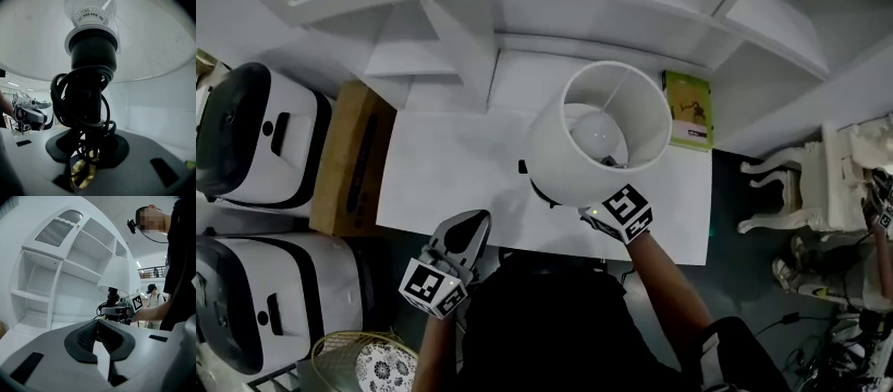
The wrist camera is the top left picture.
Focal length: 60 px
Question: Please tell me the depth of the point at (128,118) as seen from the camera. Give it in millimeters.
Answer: 486 mm

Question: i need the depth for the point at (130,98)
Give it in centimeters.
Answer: 46.6 cm

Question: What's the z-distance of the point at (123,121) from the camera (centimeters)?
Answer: 49.0 cm

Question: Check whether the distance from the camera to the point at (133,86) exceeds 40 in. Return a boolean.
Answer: false

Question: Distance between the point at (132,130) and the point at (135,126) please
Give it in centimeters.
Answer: 4.8 cm

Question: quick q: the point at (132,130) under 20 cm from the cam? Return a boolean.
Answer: false

